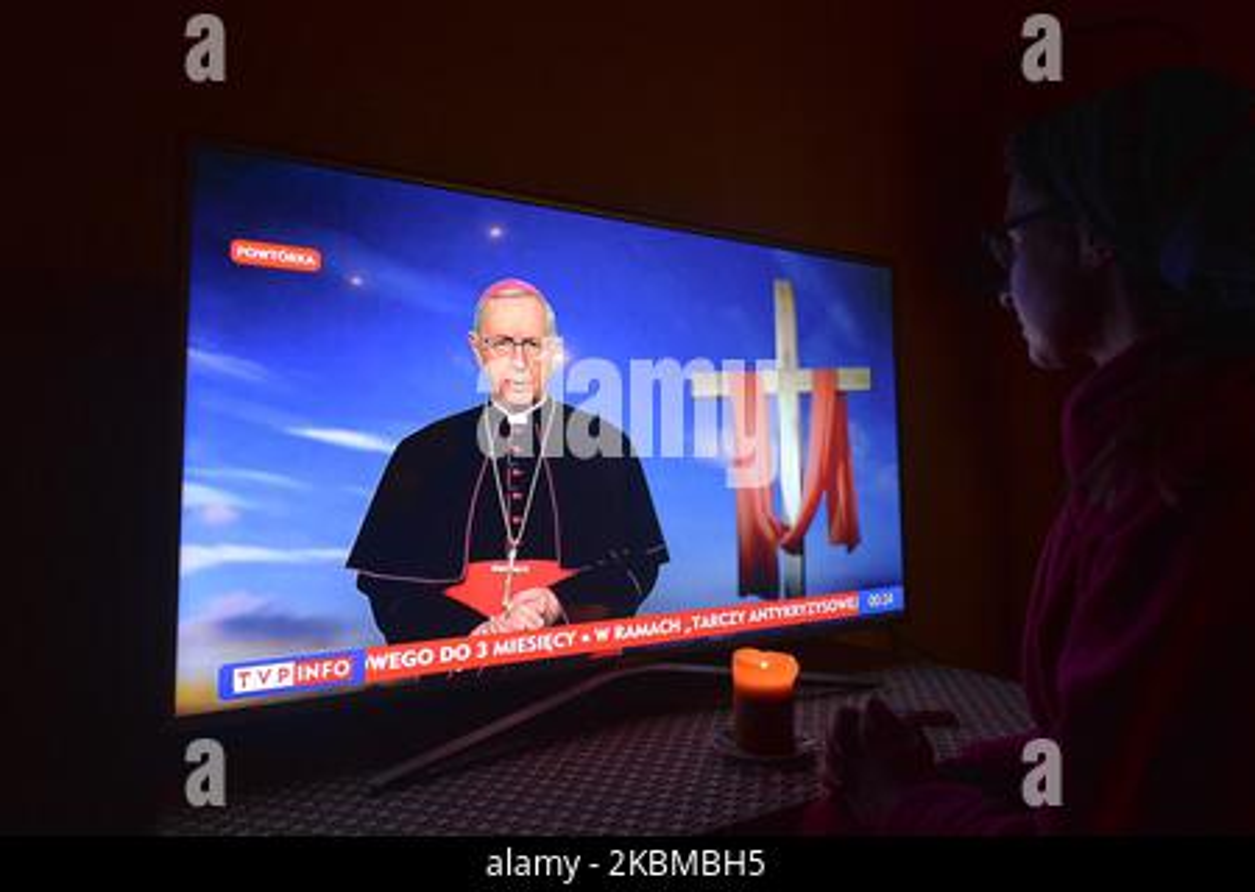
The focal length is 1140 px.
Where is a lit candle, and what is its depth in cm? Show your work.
Location: (762, 701)
Opposite edges: (762, 650), (765, 754)
Size in the image = √((765 − 762)² + (754 − 650)²) = 104 px
Real size ≈ 11.4 cm
Depth = focal length × real size / size in the image = 1140 × 11.4 / 104 = 125.0 cm
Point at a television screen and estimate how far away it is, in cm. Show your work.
Location: (511, 433)
Opposite edges: (188, 427), (896, 444)
Size in the image = √((896 − 188)² + (444 − 427)²) = 708 px
Real size ≈ 81.5 cm
Depth = focal length × real size / size in the image = 1140 × 81.5 / 708 = 131.2 cm
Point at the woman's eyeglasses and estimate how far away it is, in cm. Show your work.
Location: (1005, 235)
Opposite edges: (991, 255), (1055, 202)
Size in the image = √((1055 − 991)² + (255 − 202)²) = 83 px
Real size ≈ 8.0 cm
Depth = focal length × real size / size in the image = 1140 × 8.0 / 83 = 109.9 cm
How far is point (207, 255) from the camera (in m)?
1.141
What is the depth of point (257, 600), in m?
1.152
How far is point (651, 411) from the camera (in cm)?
142.9
